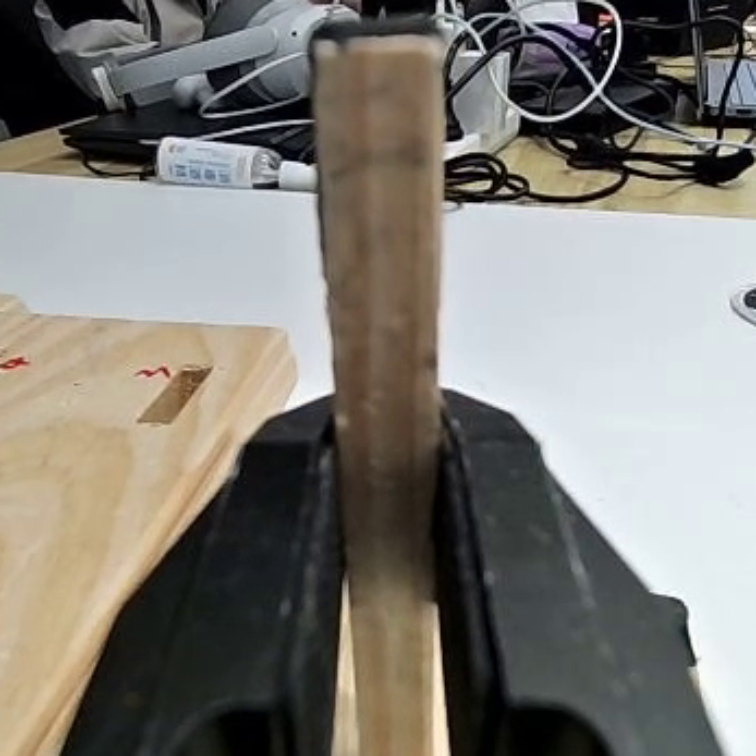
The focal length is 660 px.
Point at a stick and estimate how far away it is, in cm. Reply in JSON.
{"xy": [380, 103], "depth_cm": 6.5}
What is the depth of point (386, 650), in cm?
9.1
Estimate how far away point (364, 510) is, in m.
0.082
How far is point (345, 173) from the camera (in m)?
0.068
